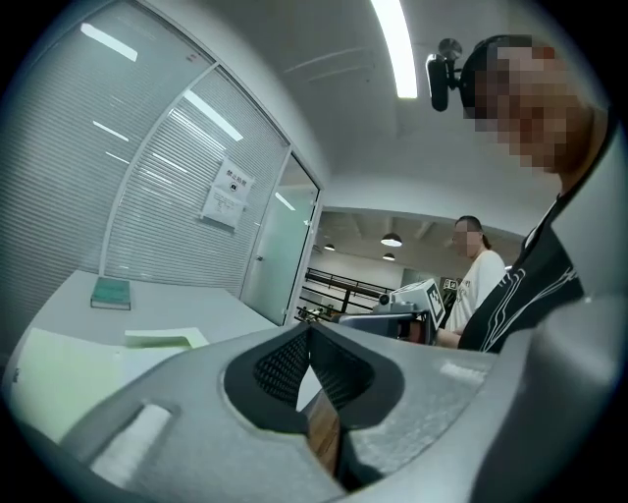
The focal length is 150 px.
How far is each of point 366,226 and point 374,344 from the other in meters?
5.563

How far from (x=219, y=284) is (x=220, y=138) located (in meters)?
1.152

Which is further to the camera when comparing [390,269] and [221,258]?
[390,269]

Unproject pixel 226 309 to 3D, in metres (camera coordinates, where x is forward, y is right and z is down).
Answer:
(0.732, -0.486, 0.339)

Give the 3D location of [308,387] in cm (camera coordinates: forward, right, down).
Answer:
(35.9, -1.2, 42.5)

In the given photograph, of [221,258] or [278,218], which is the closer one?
[221,258]

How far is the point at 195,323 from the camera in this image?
492 millimetres

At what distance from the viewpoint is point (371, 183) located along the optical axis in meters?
2.192

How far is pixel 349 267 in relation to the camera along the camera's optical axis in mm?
5512

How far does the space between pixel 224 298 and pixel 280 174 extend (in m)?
1.297

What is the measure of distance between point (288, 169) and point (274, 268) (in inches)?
55.80

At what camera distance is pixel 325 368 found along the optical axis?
83 mm

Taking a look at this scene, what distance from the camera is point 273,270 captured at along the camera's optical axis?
221.0cm

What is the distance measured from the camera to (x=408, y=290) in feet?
0.670

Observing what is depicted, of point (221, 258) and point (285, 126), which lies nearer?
point (221, 258)

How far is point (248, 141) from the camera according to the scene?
106.4 cm

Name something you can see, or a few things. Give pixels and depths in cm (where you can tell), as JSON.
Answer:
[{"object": "posted notice", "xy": [227, 194], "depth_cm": 101.5}, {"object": "ceiling strip light", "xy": [398, 44]}]

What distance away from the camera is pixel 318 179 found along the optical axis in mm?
2149
